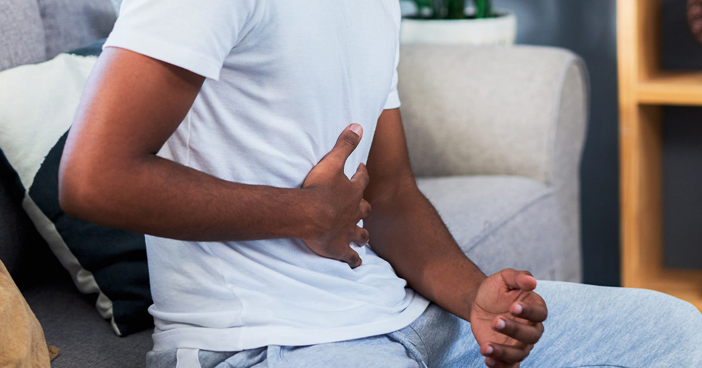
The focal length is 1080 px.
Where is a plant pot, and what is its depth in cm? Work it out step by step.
Position in the image: (461, 30)
Opposite edges: (399, 33), (516, 28)
Apparent span = √((516 - 399)² + (33 - 28)²) = 117 px
Physical span ≈ 18.0 cm
Depth = focal length × physical span / apparent span = 1080 × 18.0 / 117 = 166.2 cm
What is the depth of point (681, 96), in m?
1.527
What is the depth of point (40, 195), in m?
1.037
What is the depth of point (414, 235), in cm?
99.5
